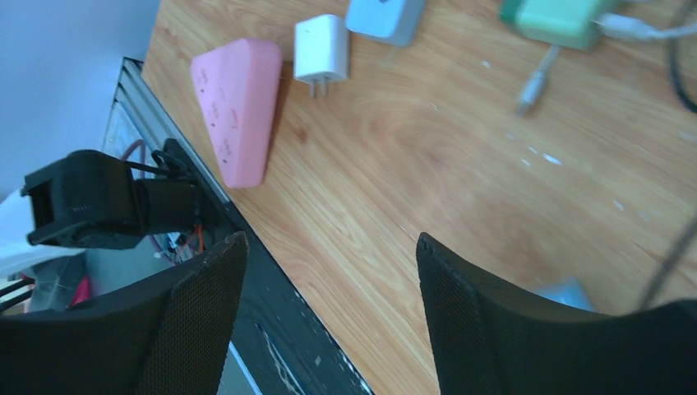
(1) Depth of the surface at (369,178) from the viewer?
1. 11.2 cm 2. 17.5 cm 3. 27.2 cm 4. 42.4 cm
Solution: 3. 27.2 cm
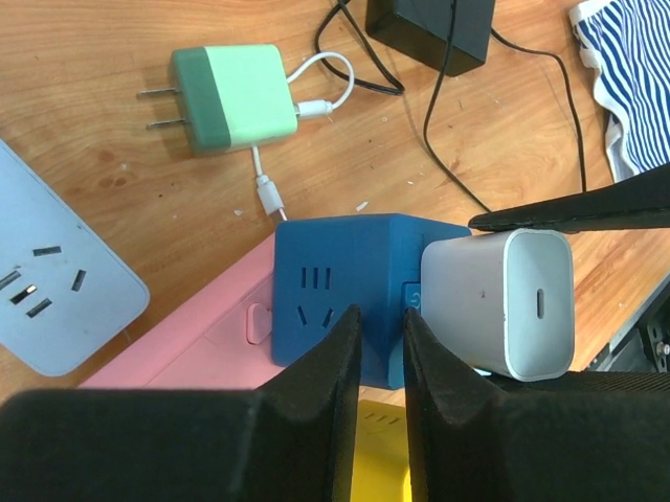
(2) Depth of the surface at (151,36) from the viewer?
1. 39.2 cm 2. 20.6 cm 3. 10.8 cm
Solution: 2. 20.6 cm
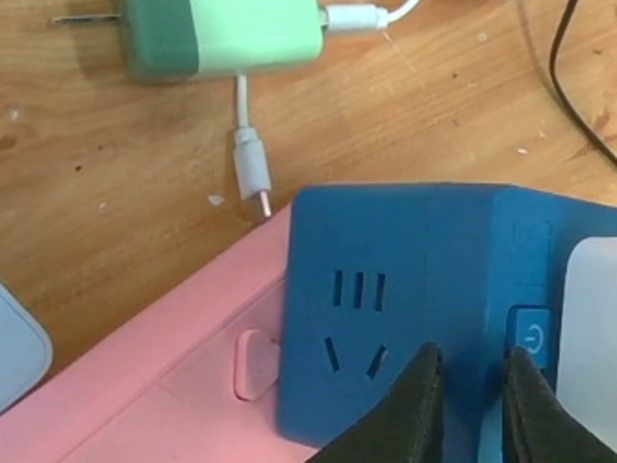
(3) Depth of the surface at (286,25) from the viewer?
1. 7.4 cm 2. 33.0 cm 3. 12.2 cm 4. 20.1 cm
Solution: 4. 20.1 cm
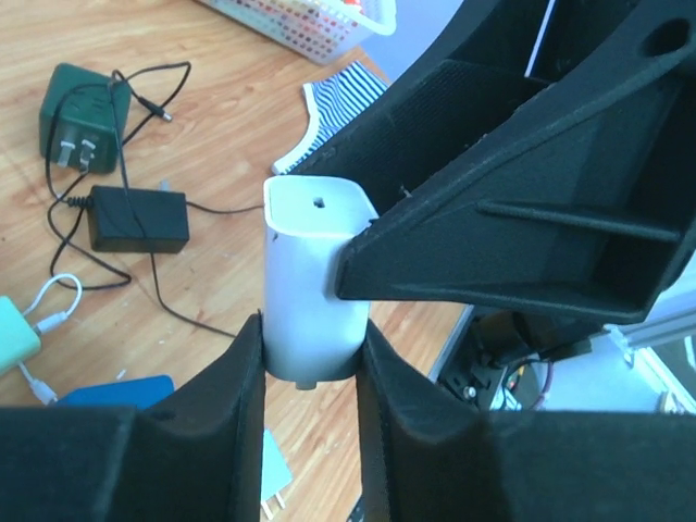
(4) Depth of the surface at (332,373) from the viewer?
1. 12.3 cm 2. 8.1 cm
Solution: 1. 12.3 cm
